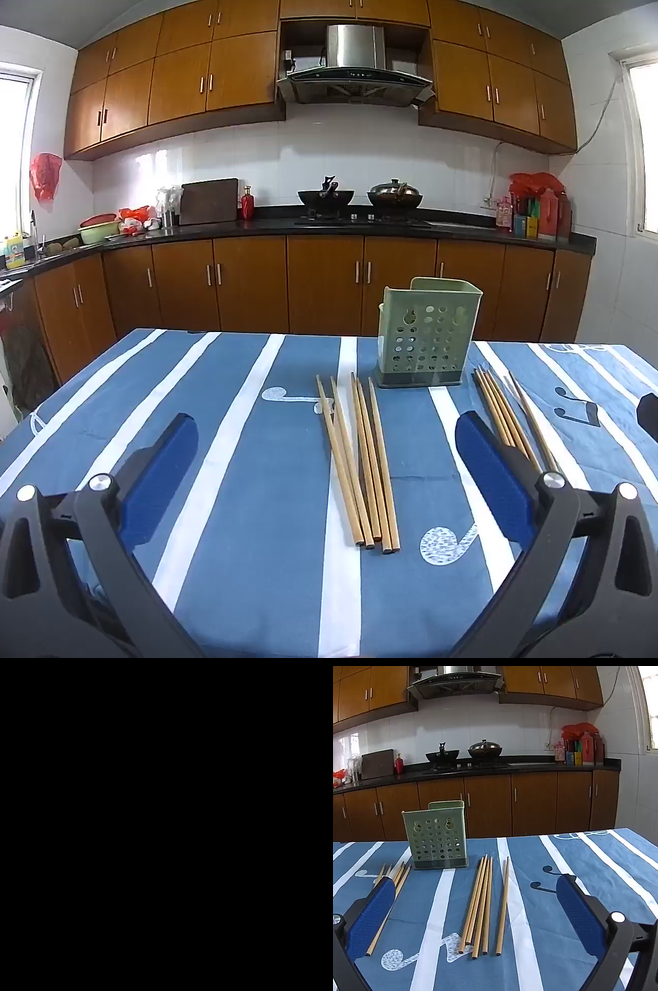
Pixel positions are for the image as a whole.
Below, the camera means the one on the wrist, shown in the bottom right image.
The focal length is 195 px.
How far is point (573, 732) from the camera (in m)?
1.75
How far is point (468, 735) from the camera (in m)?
1.93
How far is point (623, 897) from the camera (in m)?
0.27
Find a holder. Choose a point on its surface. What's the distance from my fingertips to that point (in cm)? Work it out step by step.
Where the fingertips would meet: at (478, 875), depth ~ 12.9 cm
Holder: at (436, 834), depth ~ 41.0 cm
Forward = object depth - fingertip depth = 41.0 - 12.9 = 28.1 cm
Right of the fingertips ~ -8.7 cm
Down from the fingertips ~ -0.8 cm
Straight-line distance = sqrt(forward**2 + right**2 + down**2) = sqrt(28.1**2 + (-8.7)**2 + (-0.8)**2) = 29.4 cm
